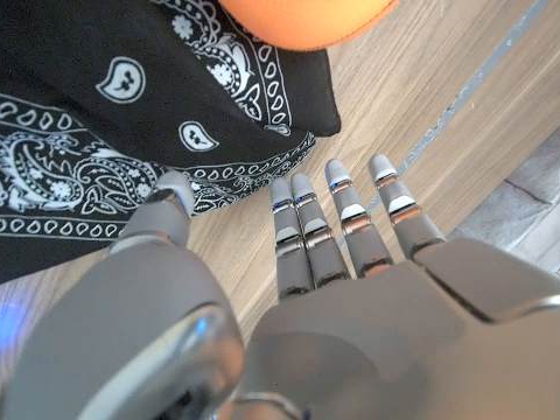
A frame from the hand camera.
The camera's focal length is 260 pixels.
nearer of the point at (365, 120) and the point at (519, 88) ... The point at (365, 120).
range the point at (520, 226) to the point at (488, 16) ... 13.3 in.
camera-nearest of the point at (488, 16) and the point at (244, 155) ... The point at (244, 155).
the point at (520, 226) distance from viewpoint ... 16.3 in.
